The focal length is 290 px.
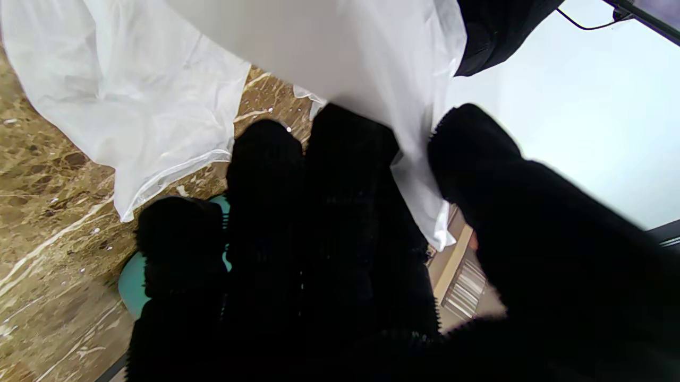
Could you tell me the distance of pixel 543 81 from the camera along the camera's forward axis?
933 millimetres

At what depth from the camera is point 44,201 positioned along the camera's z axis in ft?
0.52

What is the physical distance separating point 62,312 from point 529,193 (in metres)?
0.34

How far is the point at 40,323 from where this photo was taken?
8.97 inches

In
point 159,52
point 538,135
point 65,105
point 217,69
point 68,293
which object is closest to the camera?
point 65,105

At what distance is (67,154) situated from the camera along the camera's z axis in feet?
0.50

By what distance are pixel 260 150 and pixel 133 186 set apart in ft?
0.53

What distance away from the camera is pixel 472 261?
813 millimetres

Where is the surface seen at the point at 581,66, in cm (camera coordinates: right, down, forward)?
(76.4, -37.5, 87.0)

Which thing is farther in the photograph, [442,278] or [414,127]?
[442,278]

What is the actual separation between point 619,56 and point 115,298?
50.55 inches

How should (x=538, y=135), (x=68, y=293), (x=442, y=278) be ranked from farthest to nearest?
(x=538, y=135) → (x=442, y=278) → (x=68, y=293)

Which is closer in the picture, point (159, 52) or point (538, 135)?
point (159, 52)

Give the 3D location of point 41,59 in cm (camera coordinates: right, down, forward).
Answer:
(-11.6, -5.2, 11.4)

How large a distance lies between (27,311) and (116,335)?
21.1 centimetres

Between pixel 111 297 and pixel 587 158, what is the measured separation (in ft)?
4.58

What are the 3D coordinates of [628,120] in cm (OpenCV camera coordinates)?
(96.7, -22.4, 92.5)

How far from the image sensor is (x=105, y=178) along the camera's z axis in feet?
0.60

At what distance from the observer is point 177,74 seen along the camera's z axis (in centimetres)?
17.1

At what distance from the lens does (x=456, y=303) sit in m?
0.73

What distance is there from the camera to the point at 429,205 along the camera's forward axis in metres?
0.10

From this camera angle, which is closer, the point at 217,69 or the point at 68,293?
the point at 217,69

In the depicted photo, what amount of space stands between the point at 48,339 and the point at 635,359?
37.8cm
